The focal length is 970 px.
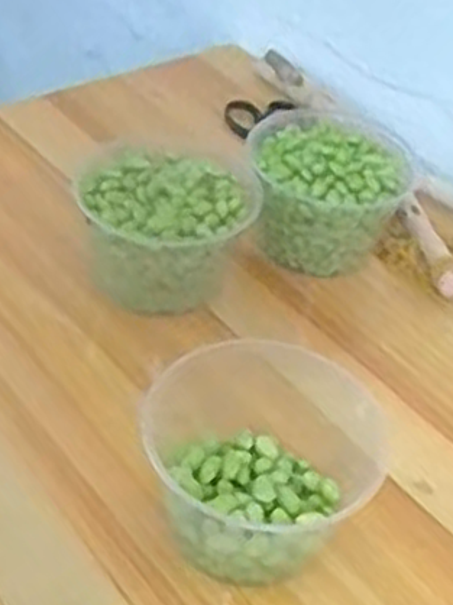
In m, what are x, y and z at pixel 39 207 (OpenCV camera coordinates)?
(-0.123, -0.062, 0.633)

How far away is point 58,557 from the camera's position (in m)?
0.47

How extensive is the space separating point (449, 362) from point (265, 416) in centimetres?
17.1

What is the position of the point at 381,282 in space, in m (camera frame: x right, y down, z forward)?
(0.105, -0.013, 0.662)

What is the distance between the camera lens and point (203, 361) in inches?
19.34

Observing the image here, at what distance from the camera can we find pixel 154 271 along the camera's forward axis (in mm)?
575

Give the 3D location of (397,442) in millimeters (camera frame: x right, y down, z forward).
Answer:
(92, 76, 526)

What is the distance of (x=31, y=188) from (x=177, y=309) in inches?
5.22

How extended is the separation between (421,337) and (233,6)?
17.02 inches

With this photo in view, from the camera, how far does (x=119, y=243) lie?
22.29 inches

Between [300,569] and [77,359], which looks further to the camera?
[77,359]

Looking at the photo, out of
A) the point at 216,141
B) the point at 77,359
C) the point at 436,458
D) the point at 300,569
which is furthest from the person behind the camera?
the point at 216,141

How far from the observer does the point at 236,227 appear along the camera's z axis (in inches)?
22.42

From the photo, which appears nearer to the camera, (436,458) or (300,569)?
(300,569)

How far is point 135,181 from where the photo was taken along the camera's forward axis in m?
0.59

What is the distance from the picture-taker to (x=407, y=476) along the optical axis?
0.53 m

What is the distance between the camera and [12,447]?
51.9cm

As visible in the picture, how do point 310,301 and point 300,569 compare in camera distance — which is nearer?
point 300,569

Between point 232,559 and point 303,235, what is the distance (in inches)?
9.60

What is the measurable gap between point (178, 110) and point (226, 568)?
45.3 cm

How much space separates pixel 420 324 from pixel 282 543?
0.794 ft

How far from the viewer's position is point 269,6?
2.895 ft

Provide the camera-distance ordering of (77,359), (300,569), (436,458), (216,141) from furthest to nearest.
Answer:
(216,141) → (77,359) → (436,458) → (300,569)
